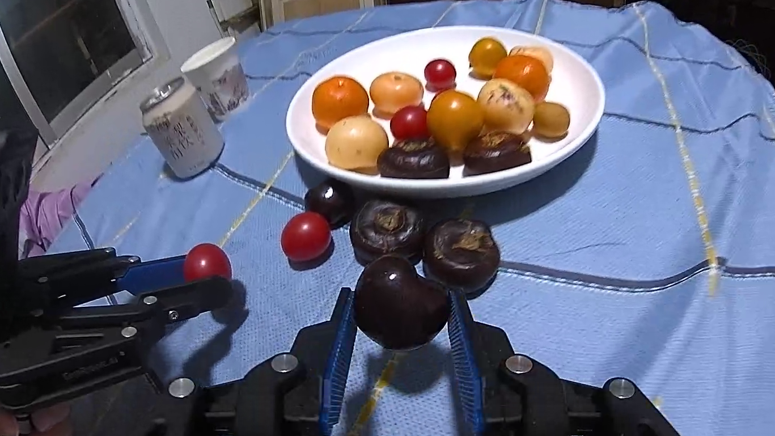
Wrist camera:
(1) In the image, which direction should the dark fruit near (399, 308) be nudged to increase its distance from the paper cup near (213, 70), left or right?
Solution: right
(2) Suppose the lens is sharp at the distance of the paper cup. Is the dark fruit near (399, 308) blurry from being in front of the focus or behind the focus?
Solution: in front of the focus
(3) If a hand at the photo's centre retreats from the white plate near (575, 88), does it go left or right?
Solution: left
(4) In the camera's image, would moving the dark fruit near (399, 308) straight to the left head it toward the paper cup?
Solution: yes
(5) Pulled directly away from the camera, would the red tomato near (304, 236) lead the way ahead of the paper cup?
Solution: no
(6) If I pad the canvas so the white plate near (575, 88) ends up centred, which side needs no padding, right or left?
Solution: left
